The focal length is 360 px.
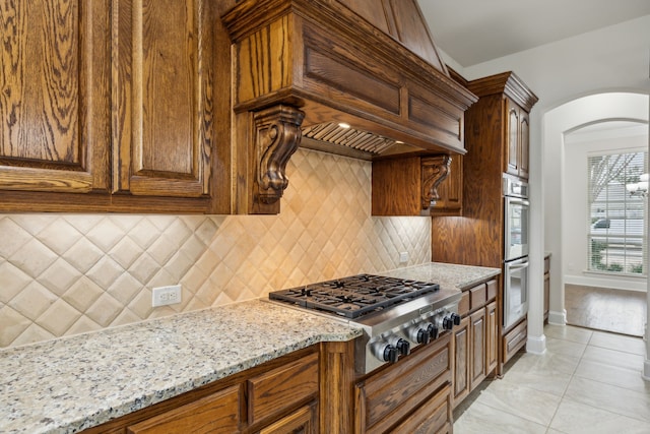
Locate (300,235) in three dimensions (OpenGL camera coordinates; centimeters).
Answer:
(-15, -11, -220)

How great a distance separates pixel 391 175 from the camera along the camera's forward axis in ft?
9.00

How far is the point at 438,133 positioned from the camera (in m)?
2.29

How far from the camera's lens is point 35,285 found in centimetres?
128

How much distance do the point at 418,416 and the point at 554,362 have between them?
240 centimetres

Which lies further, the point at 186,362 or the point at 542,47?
the point at 542,47

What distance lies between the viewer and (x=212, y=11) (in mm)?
1479

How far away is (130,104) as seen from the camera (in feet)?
4.04

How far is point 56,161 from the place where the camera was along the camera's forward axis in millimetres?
1063

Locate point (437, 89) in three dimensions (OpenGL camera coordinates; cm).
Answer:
(71, 80, -226)

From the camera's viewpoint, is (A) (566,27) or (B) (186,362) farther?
(A) (566,27)

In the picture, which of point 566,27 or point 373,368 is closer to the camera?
point 373,368

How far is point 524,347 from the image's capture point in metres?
3.73

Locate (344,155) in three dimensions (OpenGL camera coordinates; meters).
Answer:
(0.14, 0.44, -2.53)

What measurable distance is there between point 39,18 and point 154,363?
1076mm

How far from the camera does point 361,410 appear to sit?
1.50 meters

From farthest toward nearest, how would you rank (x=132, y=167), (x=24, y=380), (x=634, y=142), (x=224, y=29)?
(x=634, y=142) → (x=224, y=29) → (x=132, y=167) → (x=24, y=380)

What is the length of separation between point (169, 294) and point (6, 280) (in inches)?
22.2

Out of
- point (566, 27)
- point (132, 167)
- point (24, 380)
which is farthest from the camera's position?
point (566, 27)

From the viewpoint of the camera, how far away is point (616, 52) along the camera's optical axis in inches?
125

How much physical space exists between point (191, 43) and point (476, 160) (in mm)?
2669

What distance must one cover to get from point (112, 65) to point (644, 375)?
4357 millimetres

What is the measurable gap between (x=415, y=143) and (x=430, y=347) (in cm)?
120
